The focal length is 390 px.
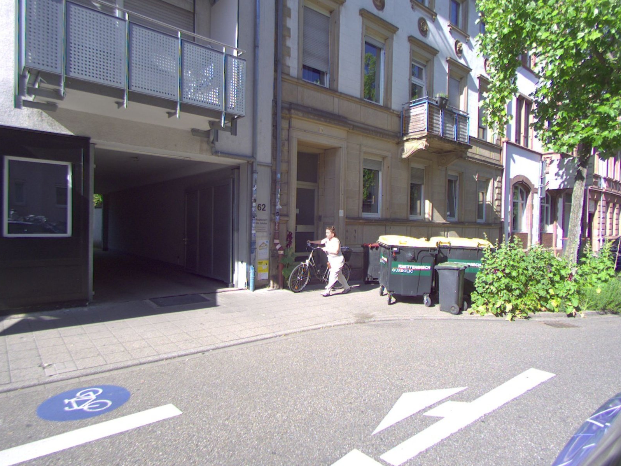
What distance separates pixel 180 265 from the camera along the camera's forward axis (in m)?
11.8

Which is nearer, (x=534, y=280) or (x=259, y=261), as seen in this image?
(x=534, y=280)

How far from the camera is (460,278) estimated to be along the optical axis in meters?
7.54

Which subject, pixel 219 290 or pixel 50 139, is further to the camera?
pixel 219 290

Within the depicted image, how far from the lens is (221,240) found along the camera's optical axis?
928cm

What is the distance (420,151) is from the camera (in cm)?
1282

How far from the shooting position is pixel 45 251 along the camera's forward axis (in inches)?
235

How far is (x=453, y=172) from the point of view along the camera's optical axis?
1455cm

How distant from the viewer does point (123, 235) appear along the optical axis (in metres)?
16.4

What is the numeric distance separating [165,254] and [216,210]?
4.28 metres

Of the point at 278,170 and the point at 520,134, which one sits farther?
the point at 520,134

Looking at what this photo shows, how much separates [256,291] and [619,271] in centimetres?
858

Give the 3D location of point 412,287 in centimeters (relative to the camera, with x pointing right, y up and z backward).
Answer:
(206, -106, -796)

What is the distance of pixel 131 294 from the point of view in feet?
24.5

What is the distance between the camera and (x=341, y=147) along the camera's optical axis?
10.3 meters

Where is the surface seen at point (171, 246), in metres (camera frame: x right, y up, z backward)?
(-4.51, -0.40, -12.28)

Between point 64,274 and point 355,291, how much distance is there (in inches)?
230

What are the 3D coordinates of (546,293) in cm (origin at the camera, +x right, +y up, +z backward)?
(443, -109, -756)

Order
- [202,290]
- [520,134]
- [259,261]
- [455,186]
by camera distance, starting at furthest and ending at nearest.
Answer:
[520,134], [455,186], [259,261], [202,290]

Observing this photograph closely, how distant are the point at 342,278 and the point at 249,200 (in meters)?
2.70

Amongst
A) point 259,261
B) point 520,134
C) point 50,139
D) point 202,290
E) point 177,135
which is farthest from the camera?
point 520,134

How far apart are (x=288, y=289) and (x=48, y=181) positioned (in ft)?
16.7

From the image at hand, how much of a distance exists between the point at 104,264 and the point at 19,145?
7531mm
